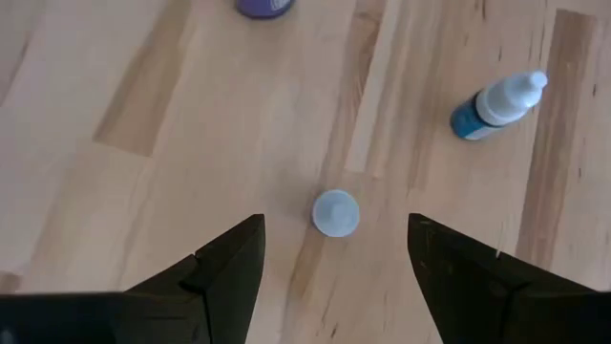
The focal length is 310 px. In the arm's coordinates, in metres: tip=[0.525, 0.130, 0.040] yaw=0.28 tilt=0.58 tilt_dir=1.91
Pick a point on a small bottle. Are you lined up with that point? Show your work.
Small bottle: at (334, 212)
Where the gripper would land: (337, 226)
Offset right in the picture ≈ -0.001 m
Offset up in the picture ≈ 0.004 m
Picture right, in the arm's axes = (cos(yaw), sin(yaw)) = (cos(0.28), sin(0.28)) = (0.961, 0.276)
Picture up, in the arm's axes = (-sin(yaw), cos(yaw)) = (-0.276, 0.961)
Move = offset right × picture right + offset up × picture up = -0.001 × (0.961, 0.276) + 0.004 × (-0.276, 0.961) = (-0.002, 0.004) m
New position = tip + move = (0.525, 0.130) + (-0.002, 0.004) = (0.523, 0.134) m
Length of the move = √((-0.002)² + 0.004²) = 0.004 m
Lined up (within 0.02 m)? 0.004 < 0.02, so yes
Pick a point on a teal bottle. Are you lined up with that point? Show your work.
Teal bottle: at (496, 103)
Where the gripper would land: (337, 226)
Offset right in the picture ≈ 0.064 m
Offset up in the picture ≈ 0.047 m
Picture right, in the arm's axes = (cos(yaw), sin(yaw)) = (cos(0.28), sin(0.28)) = (0.961, 0.276)
Picture up, in the arm's axes = (-sin(yaw), cos(yaw)) = (-0.276, 0.961)
Move = offset right × picture right + offset up × picture up = 0.064 × (0.961, 0.276) + 0.047 × (-0.276, 0.961) = (0.049, 0.063) m
New position = tip + move = (0.525, 0.130) + (0.049, 0.063) = (0.574, 0.193) m
Length of the move = √(0.049² + 0.063²) = 0.080 m
Lined up (within 0.02 m)? 0.080 ≥ 0.02, so no
